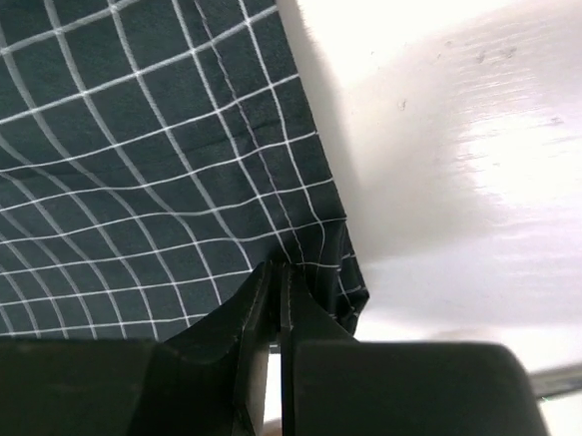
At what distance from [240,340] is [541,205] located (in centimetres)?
10.2

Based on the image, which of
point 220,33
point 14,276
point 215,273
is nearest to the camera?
point 220,33

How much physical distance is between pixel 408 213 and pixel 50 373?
115mm

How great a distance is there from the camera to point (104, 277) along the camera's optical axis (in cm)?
17.1

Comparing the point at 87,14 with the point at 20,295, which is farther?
the point at 20,295

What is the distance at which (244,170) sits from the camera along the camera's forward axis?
0.124m

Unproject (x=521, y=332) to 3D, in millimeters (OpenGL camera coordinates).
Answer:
(89, -44, -149)

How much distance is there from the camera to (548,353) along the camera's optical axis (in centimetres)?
15.2

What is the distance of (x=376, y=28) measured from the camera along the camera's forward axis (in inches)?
4.04

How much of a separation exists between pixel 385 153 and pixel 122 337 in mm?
148

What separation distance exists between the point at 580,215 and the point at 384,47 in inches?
3.15

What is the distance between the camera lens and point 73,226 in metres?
0.154

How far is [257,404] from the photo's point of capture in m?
0.094

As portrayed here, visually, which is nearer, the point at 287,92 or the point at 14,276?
the point at 287,92

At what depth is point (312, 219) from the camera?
13.4 cm

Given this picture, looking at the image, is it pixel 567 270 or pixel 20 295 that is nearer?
pixel 567 270

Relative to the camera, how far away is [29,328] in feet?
0.648

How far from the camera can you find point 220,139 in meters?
0.118

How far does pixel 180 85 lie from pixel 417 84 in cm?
6.6

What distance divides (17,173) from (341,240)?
0.116 m

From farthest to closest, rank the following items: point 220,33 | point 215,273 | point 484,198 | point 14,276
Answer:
point 14,276
point 215,273
point 484,198
point 220,33

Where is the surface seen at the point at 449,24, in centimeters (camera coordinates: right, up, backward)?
(4.0, 4.9, -9.9)

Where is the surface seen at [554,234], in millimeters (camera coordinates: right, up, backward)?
(85, -6, -125)
